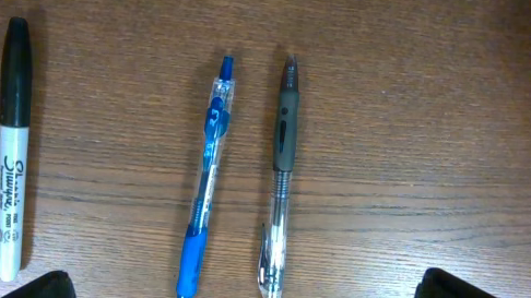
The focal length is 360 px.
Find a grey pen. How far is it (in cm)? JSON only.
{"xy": [274, 235], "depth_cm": 19.0}
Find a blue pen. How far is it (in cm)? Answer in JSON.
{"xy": [223, 85], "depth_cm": 17.0}
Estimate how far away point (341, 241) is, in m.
0.200
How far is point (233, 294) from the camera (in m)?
0.205
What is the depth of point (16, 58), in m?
0.164
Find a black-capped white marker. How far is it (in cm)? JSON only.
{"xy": [16, 63], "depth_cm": 16.4}
